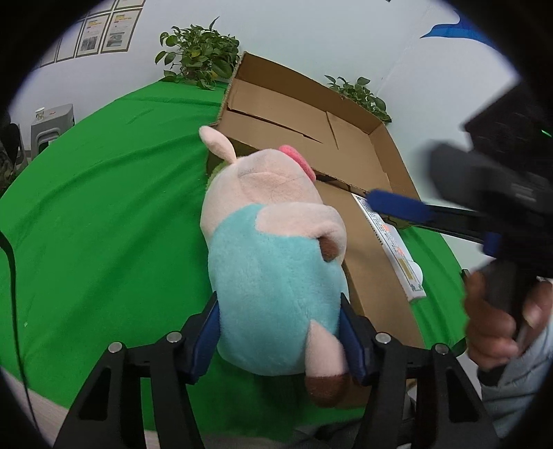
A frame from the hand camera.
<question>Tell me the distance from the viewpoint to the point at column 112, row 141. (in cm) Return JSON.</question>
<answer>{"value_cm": 25.5}</answer>
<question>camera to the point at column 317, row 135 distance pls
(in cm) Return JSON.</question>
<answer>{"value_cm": 42.3}</answer>
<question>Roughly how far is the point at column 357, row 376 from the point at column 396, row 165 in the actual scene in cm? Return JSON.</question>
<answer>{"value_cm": 58.1}</answer>
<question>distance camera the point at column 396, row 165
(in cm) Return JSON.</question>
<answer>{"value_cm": 49.9}</answer>
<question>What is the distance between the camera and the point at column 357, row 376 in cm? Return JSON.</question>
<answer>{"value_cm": 6.6}</answer>
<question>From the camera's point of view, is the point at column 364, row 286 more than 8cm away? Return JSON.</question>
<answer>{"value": true}</answer>
